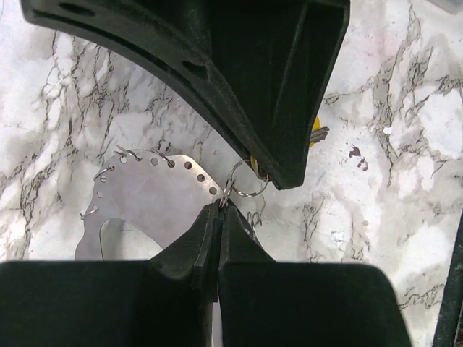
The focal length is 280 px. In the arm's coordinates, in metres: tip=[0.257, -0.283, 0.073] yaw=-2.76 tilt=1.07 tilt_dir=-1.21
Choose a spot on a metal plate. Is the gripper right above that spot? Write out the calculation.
Metal plate: pixel (158, 198)
Where the gripper would land: (222, 218)
Gap right in the image ≈ -0.037 m
Gap up in the image ≈ 0.010 m
Image right, in the arm's axes = (cos(yaw), sin(yaw)) = (cos(-2.76), sin(-2.76)) = (-0.928, -0.372)
Image up, in the arm's axes = (-sin(yaw), cos(yaw)) = (0.372, -0.928)
Move = gap right × image right + gap up × image up = -0.037 × (-0.928, -0.372) + 0.010 × (0.372, -0.928) = (0.038, 0.004) m
Target = tip + move = (0.257, -0.283) + (0.038, 0.004) = (0.295, -0.279) m
Distance to move = √(0.038² + 0.004²) = 0.038 m
Lined up (within 0.02 m)? 0.038 ≥ 0.02, so no
